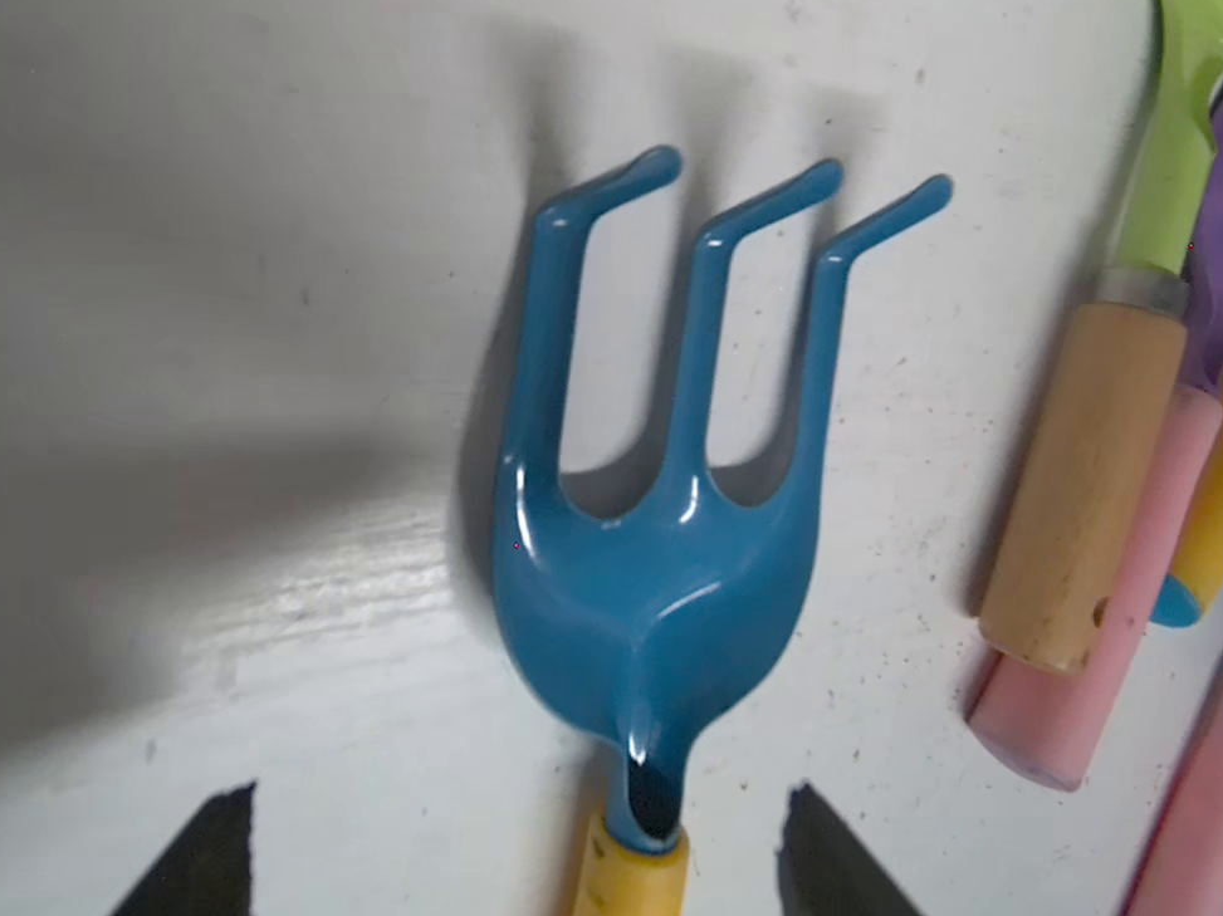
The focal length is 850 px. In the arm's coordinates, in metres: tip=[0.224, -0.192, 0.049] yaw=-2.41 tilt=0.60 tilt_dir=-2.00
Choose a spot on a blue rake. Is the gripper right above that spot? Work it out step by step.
Blue rake: at (645, 549)
Where the gripper would land: (383, 658)
Gap right in the image ≈ 0.043 m
Gap up in the image ≈ 0.008 m
Image right, in the arm's axes = (cos(yaw), sin(yaw)) = (cos(-2.41), sin(-2.41)) = (-0.744, -0.668)
Image up, in the arm's axes = (-sin(yaw), cos(yaw)) = (0.668, -0.744)
Move = gap right × image right + gap up × image up = 0.043 × (-0.744, -0.668) + 0.008 × (0.668, -0.744) = (-0.027, -0.035) m
Goal = tip + move = (0.224, -0.192) + (-0.027, -0.035) = (0.197, -0.227) m
Distance to move = √((-0.027)² + (-0.035)²) = 0.044 m
Lined up (within 0.02 m)? 0.044 ≥ 0.02, so no
